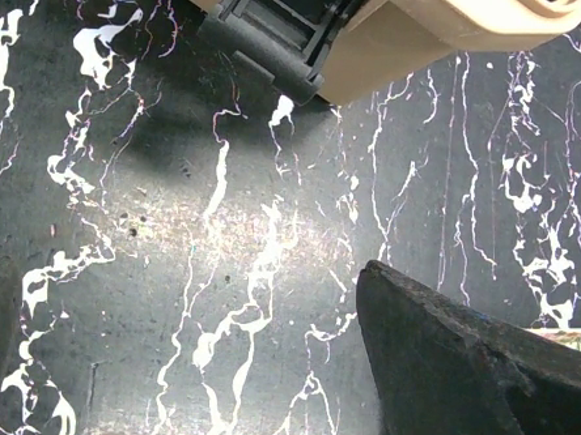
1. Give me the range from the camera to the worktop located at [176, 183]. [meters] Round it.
0.34m from the camera.
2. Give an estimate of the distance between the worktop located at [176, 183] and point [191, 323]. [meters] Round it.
About 0.09m, straight-line.
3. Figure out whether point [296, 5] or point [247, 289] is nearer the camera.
Point [296, 5] is nearer.
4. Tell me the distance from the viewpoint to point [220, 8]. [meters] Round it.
It's 0.21m away.
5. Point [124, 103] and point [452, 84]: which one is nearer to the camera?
Point [124, 103] is closer.
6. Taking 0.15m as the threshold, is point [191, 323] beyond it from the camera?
Yes.
